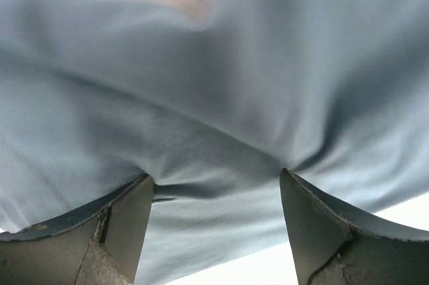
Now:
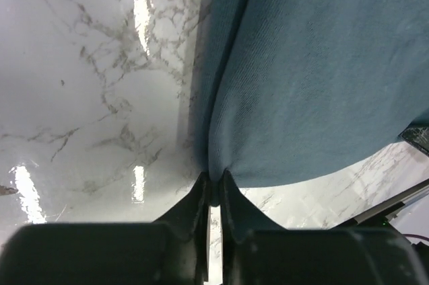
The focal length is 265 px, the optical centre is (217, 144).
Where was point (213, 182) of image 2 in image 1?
on the gripper
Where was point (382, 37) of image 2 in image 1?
out of view
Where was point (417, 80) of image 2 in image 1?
out of view
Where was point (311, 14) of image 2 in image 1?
out of view
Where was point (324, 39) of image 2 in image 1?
out of view
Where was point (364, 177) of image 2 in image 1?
out of view
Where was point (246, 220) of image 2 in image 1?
on the gripper
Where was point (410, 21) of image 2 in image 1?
out of view
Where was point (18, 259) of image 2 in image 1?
on the gripper
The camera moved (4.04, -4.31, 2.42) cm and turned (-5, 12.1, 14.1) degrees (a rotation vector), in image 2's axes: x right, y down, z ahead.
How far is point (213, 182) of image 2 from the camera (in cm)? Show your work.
Match in image 1: it moves with the camera, so can't triangulate
Depth by eye: about 12.8 cm
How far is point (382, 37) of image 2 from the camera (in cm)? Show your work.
Match in image 1: out of view, so can't triangulate
Depth by eye: about 14.3 cm
